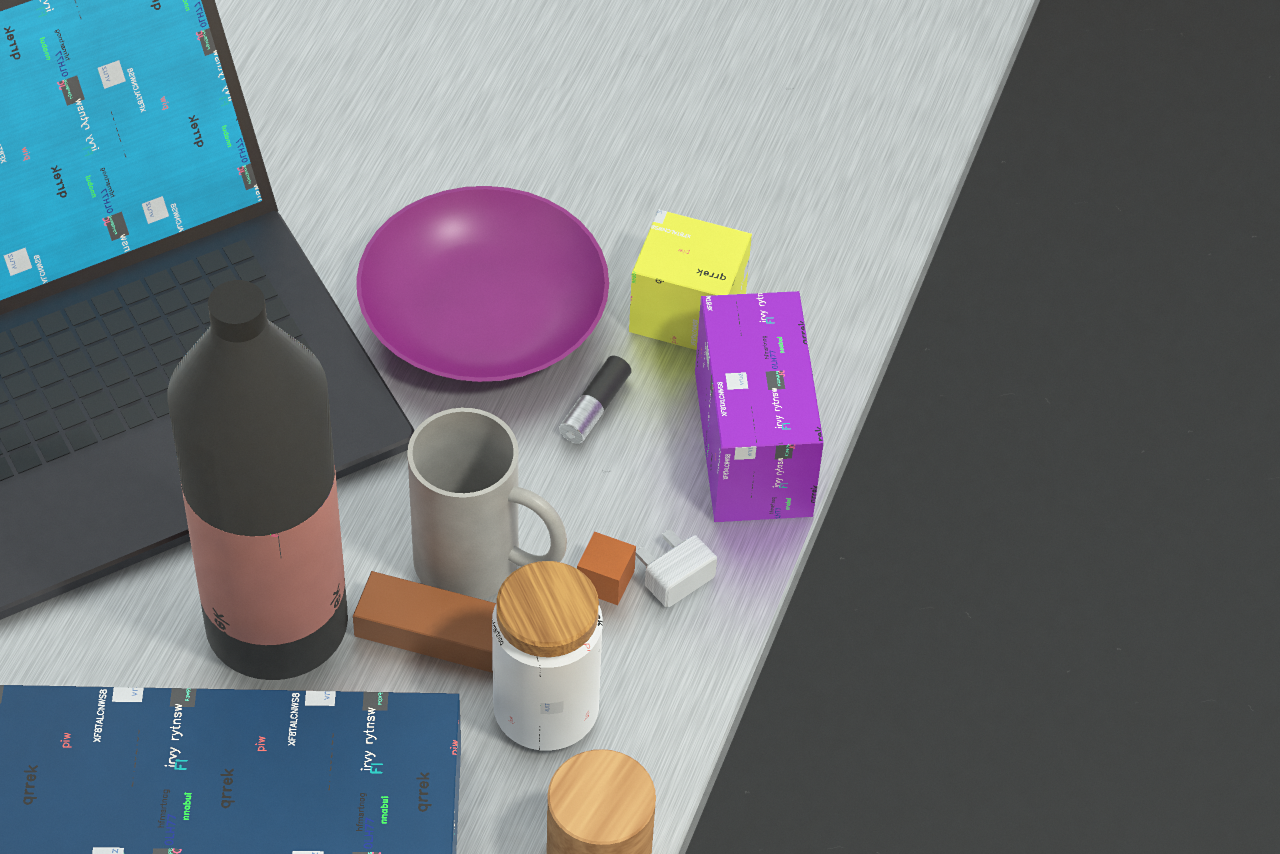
Between the bowl @ (482, 283) and the mug @ (474, 523), the distance is 0.26 metres.
Between point (830, 219) and point (702, 837), the distance is 0.73 metres.
Between the box @ (758, 406) and point (837, 510), the distance is 0.95 metres.
Between point (349, 427) and the battery @ (595, 399), the distance is 0.16 metres.
Between point (283, 782) and point (562, 289), the distance is 0.44 metres.
